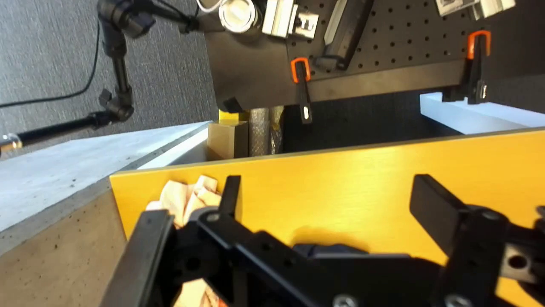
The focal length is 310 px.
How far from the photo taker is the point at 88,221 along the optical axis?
22.59 inches

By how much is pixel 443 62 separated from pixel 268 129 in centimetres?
61.8

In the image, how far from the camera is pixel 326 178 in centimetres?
57.1

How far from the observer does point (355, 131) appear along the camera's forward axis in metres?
1.26

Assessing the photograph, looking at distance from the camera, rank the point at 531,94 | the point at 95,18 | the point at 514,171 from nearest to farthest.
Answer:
the point at 514,171 → the point at 531,94 → the point at 95,18

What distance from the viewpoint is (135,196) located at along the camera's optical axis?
25.16 inches

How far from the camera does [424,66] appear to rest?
19.16 inches

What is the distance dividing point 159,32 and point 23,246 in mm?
1039

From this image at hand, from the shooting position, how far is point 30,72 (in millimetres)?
1414

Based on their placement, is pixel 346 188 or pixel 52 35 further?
pixel 52 35

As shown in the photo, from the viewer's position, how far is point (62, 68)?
1386 millimetres

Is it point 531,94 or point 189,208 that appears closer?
point 189,208

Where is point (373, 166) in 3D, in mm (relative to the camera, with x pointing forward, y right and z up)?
(557, 178, -22)

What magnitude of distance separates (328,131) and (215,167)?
76.6 centimetres

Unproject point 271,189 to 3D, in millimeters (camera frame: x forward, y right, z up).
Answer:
(593, -4, -66)

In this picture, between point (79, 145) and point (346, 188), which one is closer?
point (346, 188)

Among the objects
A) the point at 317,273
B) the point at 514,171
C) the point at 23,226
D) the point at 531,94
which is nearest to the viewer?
the point at 317,273

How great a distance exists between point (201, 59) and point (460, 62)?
1025 mm

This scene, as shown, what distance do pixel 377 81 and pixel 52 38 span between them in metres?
1.47

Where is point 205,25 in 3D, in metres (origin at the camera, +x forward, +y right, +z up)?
(0.521, -0.112, 0.216)

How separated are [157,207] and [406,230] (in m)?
0.48

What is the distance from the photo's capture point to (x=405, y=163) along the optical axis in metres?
0.55

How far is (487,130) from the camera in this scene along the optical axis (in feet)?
2.40
